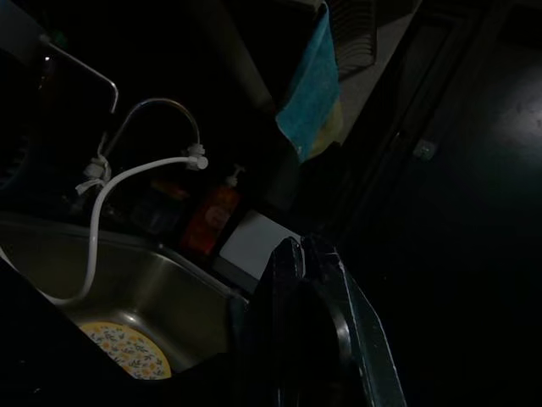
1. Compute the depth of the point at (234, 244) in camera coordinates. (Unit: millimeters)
1104 mm
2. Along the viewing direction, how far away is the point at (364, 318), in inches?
2.9 in
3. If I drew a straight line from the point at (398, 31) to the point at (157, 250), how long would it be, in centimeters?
96.3 cm
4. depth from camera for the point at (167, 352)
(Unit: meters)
0.771 m
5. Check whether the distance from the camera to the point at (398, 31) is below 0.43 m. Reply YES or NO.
NO
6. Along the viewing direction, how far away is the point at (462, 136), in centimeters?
100.0 cm
